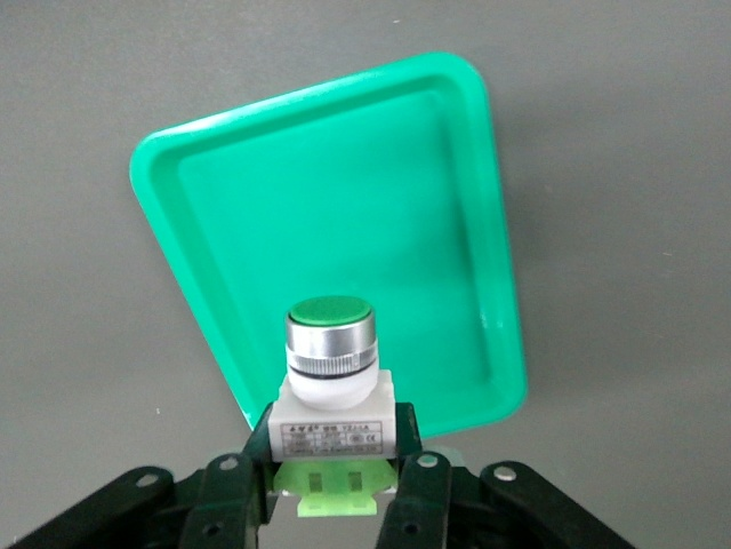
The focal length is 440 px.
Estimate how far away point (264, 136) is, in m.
0.34
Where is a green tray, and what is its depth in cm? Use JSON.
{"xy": [351, 185], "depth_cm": 35.5}
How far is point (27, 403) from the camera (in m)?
0.43
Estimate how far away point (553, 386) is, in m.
0.45
